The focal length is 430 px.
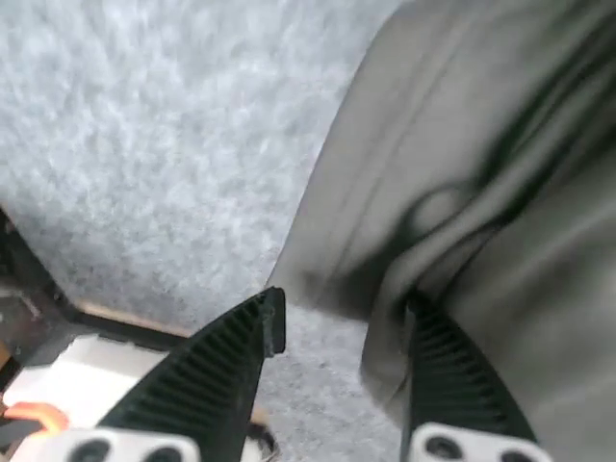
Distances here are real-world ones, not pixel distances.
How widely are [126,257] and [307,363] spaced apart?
0.079 meters

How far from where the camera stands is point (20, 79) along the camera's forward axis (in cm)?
11.7

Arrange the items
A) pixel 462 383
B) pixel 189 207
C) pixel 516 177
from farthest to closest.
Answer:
pixel 189 207 → pixel 516 177 → pixel 462 383

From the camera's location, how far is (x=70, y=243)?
14.8 centimetres

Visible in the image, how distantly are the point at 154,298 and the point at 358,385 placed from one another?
0.285 feet

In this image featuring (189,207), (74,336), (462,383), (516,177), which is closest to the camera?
(462,383)

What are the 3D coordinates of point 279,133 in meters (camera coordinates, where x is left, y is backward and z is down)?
(0.010, -0.119, -0.027)

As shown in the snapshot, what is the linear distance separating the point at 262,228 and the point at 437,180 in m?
0.056

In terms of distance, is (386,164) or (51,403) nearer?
(386,164)

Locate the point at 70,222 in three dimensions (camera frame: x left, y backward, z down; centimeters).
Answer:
(8.1, -14.3, -0.3)

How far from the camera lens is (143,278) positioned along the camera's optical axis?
0.154 metres

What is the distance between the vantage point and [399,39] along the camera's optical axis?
0.103 metres

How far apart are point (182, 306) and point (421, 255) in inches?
3.52

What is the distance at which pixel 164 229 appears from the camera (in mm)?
141

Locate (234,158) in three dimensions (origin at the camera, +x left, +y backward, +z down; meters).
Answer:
(0.024, -0.125, -0.021)

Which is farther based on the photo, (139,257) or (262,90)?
(139,257)

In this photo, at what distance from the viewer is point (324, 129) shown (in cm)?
11.7

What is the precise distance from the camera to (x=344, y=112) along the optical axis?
113 millimetres

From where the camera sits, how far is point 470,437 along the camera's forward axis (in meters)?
0.073

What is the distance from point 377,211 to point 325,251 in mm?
25

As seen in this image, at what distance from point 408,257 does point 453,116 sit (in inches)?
1.62

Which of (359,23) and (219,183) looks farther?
(219,183)

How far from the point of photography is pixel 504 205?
0.380 ft
